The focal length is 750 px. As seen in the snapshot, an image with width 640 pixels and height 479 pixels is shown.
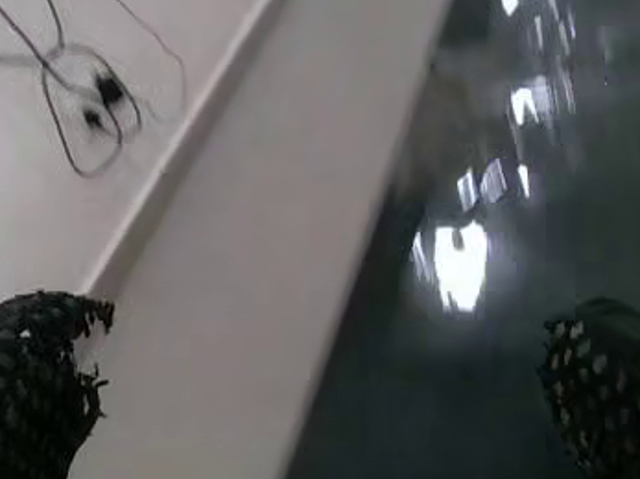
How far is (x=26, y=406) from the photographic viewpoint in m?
0.075

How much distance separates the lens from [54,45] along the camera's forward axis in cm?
136.1

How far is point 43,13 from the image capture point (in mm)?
1346

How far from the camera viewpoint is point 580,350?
0.095 metres

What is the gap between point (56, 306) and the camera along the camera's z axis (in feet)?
0.306
